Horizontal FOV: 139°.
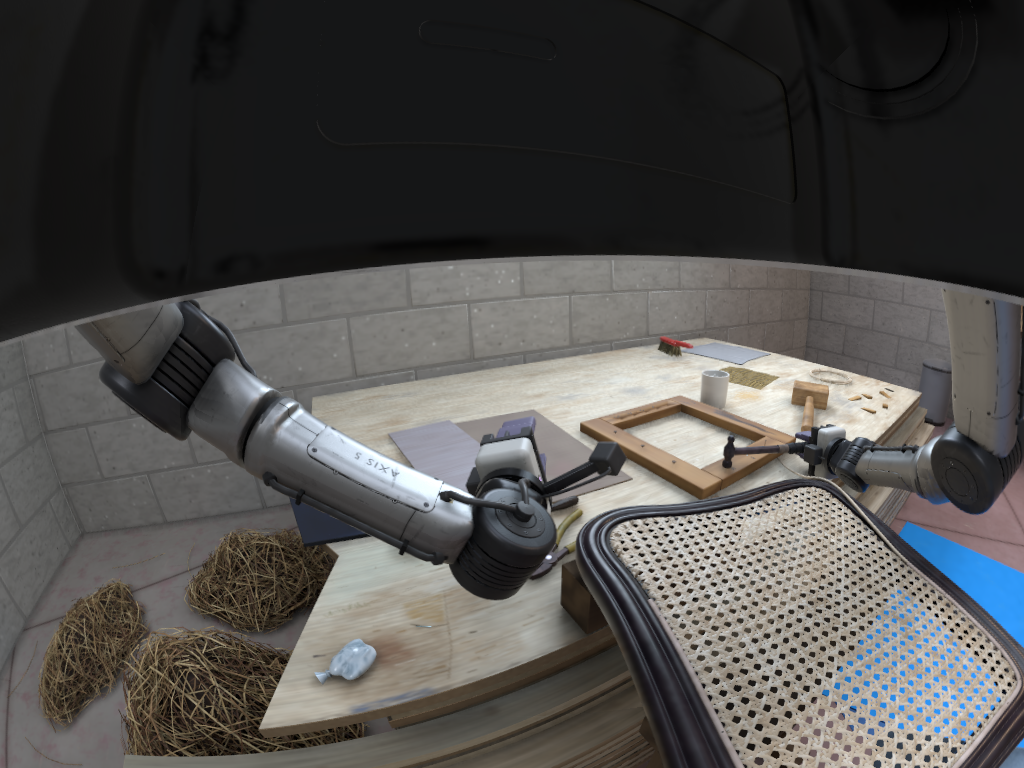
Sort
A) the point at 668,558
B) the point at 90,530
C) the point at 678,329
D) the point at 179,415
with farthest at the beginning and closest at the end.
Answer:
1. the point at 678,329
2. the point at 90,530
3. the point at 668,558
4. the point at 179,415

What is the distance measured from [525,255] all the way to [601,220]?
33mm

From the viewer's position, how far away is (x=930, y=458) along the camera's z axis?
29.2 cm

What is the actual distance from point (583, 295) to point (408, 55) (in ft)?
5.706

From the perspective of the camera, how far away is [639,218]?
0.126m

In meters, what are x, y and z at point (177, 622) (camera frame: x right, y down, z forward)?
(-0.924, 0.659, 0.775)

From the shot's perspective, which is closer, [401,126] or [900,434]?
[401,126]

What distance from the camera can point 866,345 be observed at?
2276 millimetres

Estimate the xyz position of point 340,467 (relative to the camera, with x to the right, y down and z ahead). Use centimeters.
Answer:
(-12.9, 6.3, 29.6)

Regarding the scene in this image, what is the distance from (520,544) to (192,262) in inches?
10.84

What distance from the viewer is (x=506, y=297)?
5.310 ft

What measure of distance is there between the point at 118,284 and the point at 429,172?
7.7cm

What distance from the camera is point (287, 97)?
75 millimetres

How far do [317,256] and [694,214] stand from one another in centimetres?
12.6

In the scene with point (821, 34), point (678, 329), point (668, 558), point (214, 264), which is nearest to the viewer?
point (214, 264)

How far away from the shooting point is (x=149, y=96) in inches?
2.20

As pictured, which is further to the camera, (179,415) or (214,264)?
(179,415)

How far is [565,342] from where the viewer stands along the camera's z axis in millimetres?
1782

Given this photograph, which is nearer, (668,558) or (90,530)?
(668,558)

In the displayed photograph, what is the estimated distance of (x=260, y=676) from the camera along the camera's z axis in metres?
0.554

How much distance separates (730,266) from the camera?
215.3 cm

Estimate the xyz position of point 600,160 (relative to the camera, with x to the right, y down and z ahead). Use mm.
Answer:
(27, -68, 115)

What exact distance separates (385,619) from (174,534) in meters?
1.344
